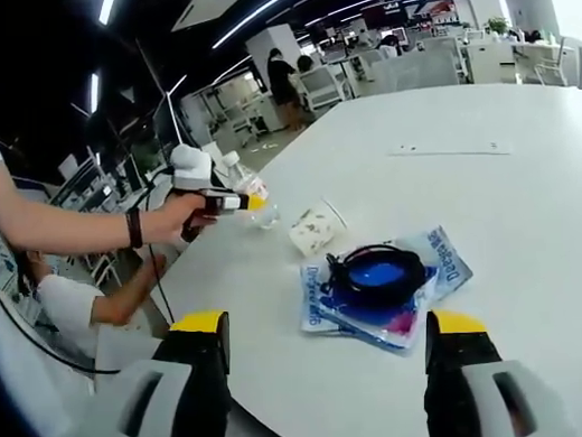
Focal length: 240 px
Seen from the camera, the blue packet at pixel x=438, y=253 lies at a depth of 10.1 inches.
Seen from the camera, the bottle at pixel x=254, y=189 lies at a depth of 18.2 inches.
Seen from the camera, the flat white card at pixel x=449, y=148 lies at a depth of 16.7 inches.
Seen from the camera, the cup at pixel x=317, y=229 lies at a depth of 14.2 inches.
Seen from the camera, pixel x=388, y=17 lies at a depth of 84.1 inches.
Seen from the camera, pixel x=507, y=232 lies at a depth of 8.8 inches.
